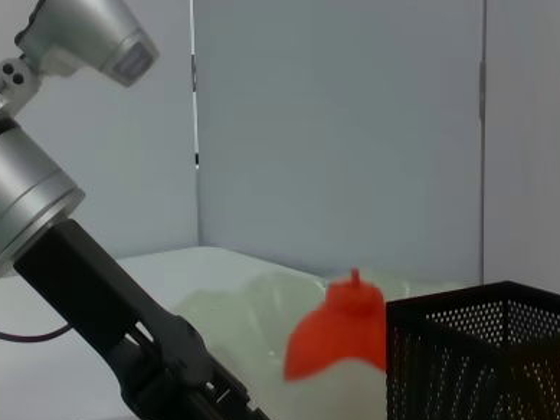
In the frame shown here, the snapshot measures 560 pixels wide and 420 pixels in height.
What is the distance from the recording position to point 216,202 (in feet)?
3.338

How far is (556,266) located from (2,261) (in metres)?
0.455

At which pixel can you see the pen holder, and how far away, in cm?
[507, 402], 33.2 cm

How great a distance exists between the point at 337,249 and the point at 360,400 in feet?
1.322

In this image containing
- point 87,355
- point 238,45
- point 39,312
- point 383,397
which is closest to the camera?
point 383,397

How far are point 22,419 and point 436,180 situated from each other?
1.312 feet

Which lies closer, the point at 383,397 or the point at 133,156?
the point at 383,397

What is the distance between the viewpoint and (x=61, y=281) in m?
0.371

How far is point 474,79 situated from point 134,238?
1.490ft

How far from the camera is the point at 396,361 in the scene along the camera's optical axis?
0.378m

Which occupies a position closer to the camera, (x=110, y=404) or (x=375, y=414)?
(x=375, y=414)

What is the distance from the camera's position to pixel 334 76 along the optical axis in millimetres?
840

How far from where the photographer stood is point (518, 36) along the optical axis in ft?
2.230

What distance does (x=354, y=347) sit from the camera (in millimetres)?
521

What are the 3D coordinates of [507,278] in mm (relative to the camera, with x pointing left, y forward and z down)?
(-183, 719, 55)

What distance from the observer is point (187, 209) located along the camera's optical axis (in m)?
1.039

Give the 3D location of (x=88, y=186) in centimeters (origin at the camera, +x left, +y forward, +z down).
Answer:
(21.3, 96.1, -2.6)

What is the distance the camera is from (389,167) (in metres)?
0.802
